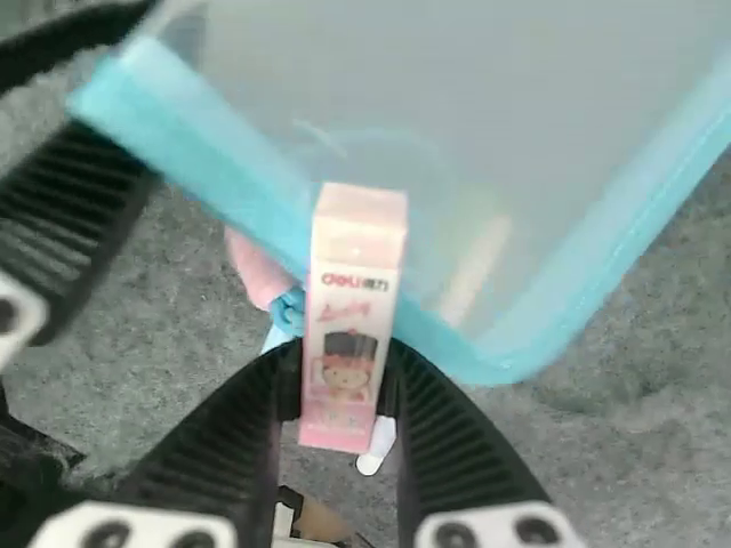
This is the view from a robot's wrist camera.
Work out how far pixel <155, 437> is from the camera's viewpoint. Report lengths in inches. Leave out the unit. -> 10.2
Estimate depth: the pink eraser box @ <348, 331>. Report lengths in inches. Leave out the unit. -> 4.4
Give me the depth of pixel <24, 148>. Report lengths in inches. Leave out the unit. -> 7.9
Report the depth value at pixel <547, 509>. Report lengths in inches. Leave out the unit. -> 3.1
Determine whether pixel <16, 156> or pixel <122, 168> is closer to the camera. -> pixel <122, 168>
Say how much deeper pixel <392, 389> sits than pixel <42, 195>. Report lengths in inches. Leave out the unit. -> 1.0
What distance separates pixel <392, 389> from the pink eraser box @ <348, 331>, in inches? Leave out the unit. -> 0.8
